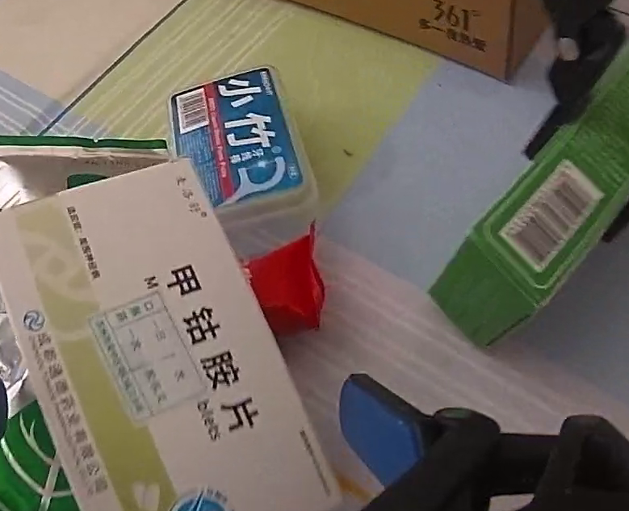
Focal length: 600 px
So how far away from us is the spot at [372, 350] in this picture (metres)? The range from the camera to the spot at [372, 350] is 0.222 m.
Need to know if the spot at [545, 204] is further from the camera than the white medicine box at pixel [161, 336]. Yes
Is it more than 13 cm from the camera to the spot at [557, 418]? Yes
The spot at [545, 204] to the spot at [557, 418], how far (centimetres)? The actual distance between the spot at [545, 204] and the spot at [557, 418] is close to 7.6 cm.
